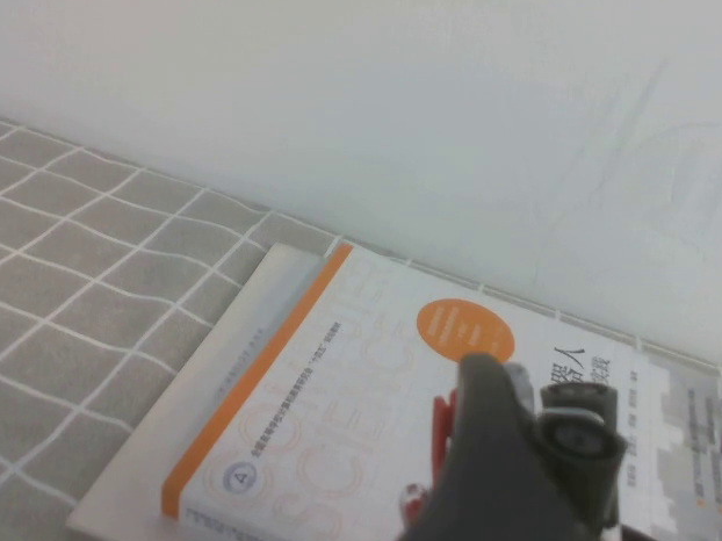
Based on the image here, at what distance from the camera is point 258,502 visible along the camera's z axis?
0.258m

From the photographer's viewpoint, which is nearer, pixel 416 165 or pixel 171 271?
pixel 171 271

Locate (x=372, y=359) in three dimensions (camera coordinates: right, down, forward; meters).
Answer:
(0.005, 0.042, 0.333)

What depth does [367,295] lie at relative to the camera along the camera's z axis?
37.5 cm

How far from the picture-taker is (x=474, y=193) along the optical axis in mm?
430

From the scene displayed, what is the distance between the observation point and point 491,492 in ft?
0.236

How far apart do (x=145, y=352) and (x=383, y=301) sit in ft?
0.404

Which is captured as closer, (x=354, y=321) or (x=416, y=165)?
(x=354, y=321)

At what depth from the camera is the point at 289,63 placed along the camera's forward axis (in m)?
0.426

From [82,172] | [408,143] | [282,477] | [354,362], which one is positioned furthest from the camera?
[82,172]

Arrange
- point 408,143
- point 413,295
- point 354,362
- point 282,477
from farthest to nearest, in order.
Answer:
point 408,143 → point 413,295 → point 354,362 → point 282,477

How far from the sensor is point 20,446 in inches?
11.08

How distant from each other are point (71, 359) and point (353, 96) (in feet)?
0.716

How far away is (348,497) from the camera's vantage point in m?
0.266

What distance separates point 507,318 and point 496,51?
146 mm

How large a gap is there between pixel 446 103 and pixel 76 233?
22.8 centimetres

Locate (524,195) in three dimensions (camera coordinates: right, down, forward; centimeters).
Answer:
(9.7, -4.5, 42.1)

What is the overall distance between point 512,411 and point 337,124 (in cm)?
36.3

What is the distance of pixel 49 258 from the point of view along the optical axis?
1.267ft

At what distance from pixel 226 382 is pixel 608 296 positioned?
0.798 feet

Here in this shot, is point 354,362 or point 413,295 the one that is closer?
point 354,362

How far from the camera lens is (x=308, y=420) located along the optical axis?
294 millimetres

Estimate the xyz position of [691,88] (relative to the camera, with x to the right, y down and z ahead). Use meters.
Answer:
(0.169, -0.093, 0.365)
